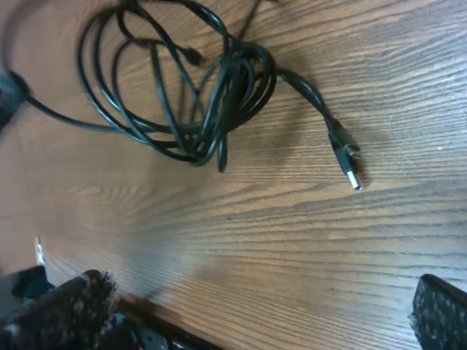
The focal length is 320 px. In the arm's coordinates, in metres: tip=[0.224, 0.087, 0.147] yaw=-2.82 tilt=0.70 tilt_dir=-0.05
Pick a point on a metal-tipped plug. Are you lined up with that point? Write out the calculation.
Metal-tipped plug: pixel (345, 149)
Where the gripper would land if lowered vertically: (410, 190)
Error right in the image ~ -0.046 m
Error up in the image ~ 0.025 m
Image right, in the arm's axes = (cos(yaw), sin(yaw)) = (cos(-2.82), sin(-2.82)) = (-0.949, -0.316)
Image up, in the arm's axes = (-sin(yaw), cos(yaw)) = (0.316, -0.949)
Move = error right * image right + error up * image up = -0.046 * (-0.949, -0.316) + 0.025 * (0.316, -0.949) = (0.052, -0.009) m
Goal = tip + move = (0.224, 0.087) + (0.052, -0.009) = (0.276, 0.078) m
Distance to move = sqrt(0.052**2 + (-0.009)**2) = 0.053 m
Lined up (within 0.02 m)? 0.053 >= 0.02, so no
